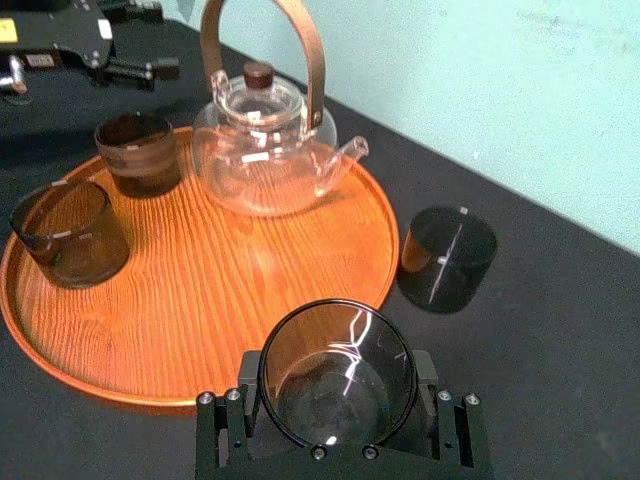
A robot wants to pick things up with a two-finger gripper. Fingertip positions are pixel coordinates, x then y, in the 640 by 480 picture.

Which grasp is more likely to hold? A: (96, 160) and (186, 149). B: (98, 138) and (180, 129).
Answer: A

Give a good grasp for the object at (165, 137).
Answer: [[92, 165], [185, 146]]

